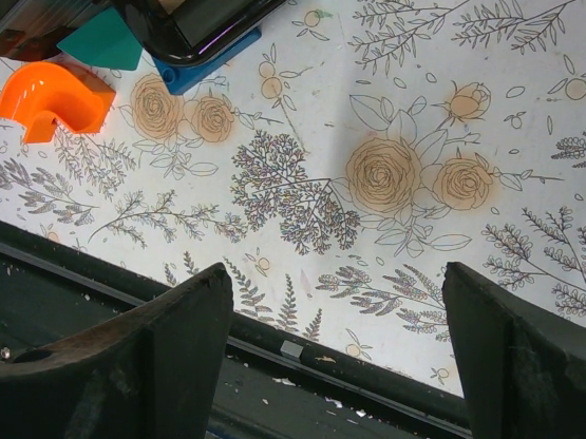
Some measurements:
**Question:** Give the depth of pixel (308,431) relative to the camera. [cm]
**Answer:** 29.0 cm

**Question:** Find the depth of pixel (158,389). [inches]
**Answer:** 3.7 in

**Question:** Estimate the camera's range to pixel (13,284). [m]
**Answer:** 0.381 m

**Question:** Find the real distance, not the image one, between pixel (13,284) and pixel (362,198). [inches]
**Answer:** 11.7 in

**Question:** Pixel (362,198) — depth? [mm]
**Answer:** 243 mm

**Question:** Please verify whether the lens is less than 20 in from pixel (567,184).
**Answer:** yes

